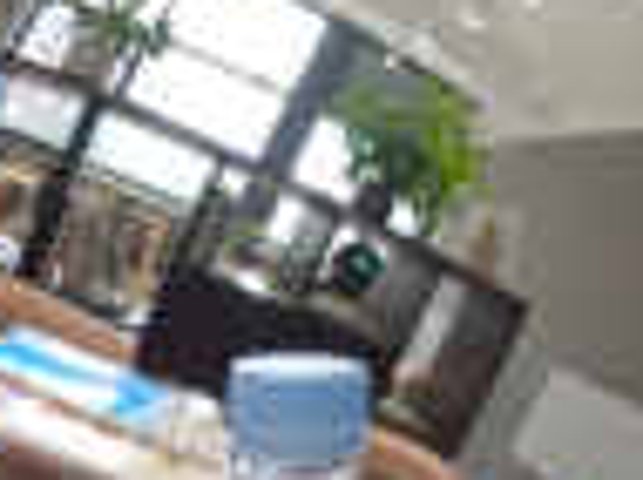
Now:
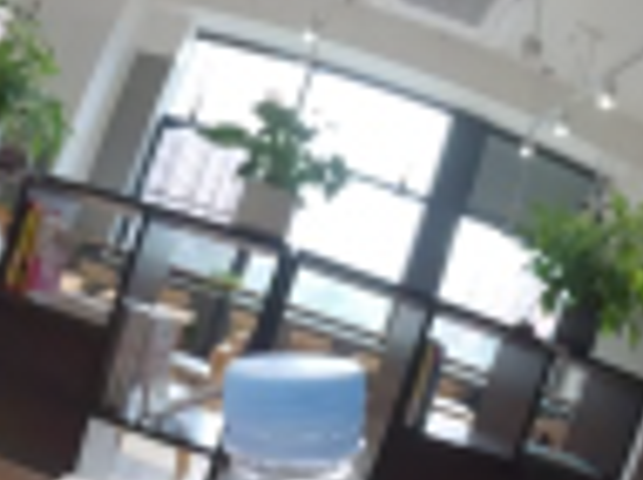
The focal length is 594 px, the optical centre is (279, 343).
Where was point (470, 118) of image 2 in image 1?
[342, 23]
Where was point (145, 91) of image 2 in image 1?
out of view
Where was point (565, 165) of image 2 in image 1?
[428, 78]
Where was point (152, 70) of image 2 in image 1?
out of view
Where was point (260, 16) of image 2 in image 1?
out of view
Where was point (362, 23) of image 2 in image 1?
out of view
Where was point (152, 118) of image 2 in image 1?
out of view
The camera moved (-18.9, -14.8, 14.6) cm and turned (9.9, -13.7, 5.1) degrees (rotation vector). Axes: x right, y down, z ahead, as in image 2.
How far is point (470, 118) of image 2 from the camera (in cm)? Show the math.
Match in image 1: (342, 23)
Lens distortion: too large to triangulate
Depth ≈ 605.1 cm
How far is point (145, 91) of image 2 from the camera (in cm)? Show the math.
Match in image 1: out of view, so can't triangulate
Depth ≈ 599.6 cm
